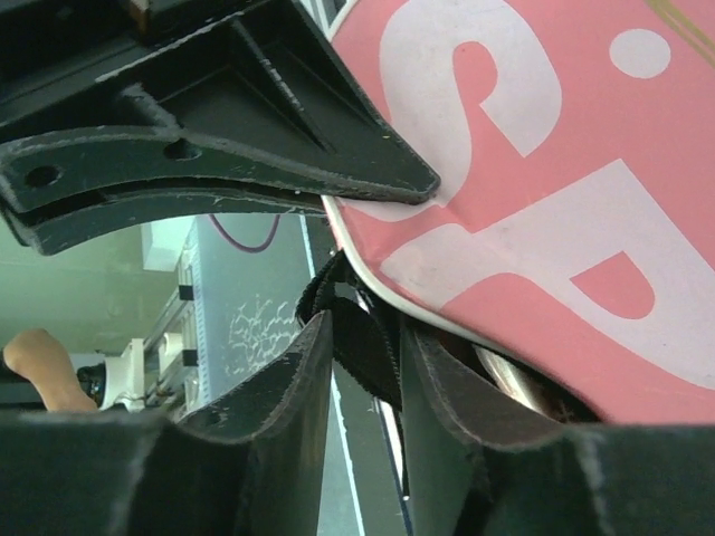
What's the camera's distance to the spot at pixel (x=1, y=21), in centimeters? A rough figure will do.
I'd say 11 centimeters.
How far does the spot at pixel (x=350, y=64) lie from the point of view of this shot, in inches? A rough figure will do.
It's 7 inches away.
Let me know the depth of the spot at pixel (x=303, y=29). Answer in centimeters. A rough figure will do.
Maybe 15 centimeters.
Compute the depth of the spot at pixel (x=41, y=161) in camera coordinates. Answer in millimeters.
Its depth is about 110 millimeters.
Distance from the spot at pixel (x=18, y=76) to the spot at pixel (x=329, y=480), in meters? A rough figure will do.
Somewhere around 0.45 meters.
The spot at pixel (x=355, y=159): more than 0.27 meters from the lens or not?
nope
